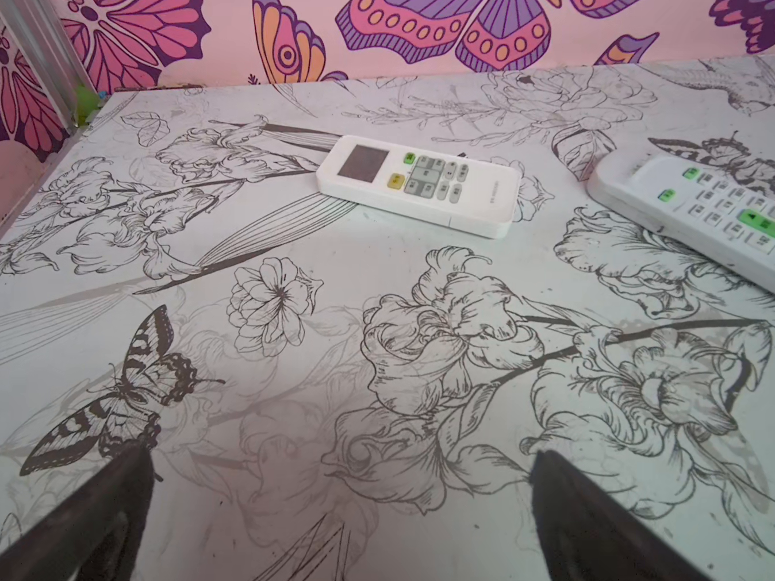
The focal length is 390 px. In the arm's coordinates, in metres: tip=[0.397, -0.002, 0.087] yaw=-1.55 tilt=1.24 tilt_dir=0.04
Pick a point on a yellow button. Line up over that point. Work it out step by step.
Yellow button: pixel (396, 181)
Where the gripper would land: (347, 544)
Error right in the image ≈ 0.039 m
Error up in the image ≈ 0.182 m
Image right, in the arm's axes = (cos(yaw), sin(yaw)) = (cos(-1.55), sin(-1.55)) = (0.021, -1.000)
Image up, in the arm's axes = (-sin(yaw), cos(yaw)) = (1.000, 0.021)
Move = error right * image right + error up * image up = 0.039 * (0.021, -1.000) + 0.182 * (1.000, 0.021) = (0.183, -0.035) m
Goal = tip + move = (0.397, -0.002) + (0.183, -0.035) = (0.580, -0.037) m
Distance to move = sqrt(0.183^2 + (-0.035)^2) = 0.186 m
Already lined up (within 0.02 m)? 0.186 >= 0.02, so no
